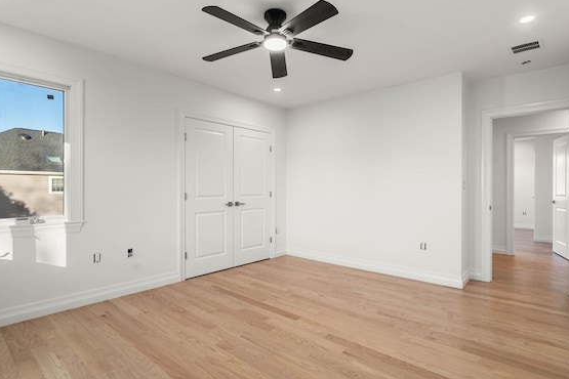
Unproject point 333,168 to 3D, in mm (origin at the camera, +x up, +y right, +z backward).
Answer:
(347, 810, -4959)

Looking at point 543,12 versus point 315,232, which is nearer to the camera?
point 543,12

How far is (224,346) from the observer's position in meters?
2.35

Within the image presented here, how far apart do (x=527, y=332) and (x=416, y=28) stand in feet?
9.25

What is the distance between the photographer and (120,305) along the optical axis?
10.3ft

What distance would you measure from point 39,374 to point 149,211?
6.31ft

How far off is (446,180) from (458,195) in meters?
0.23

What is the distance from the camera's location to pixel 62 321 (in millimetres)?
2788

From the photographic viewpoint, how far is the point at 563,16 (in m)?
2.52

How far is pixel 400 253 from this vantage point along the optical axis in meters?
4.21

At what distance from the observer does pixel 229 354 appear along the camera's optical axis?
224 cm

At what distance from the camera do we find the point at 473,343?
2.37 metres

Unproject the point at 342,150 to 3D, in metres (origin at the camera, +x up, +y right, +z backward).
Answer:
(0.64, 0.94, -4.85)

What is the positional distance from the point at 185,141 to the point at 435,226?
137 inches

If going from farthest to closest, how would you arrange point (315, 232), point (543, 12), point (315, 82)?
point (315, 232) → point (315, 82) → point (543, 12)

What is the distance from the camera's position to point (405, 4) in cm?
238

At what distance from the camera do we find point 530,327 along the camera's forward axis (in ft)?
8.69

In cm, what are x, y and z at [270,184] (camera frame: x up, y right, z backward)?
(8, -25, -531)

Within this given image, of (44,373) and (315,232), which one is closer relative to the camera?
(44,373)

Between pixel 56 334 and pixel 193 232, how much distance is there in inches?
72.2

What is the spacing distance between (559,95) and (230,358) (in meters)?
4.53

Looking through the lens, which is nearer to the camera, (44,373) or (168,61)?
(44,373)

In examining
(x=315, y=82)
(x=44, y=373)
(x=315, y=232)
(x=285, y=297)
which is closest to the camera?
(x=44, y=373)
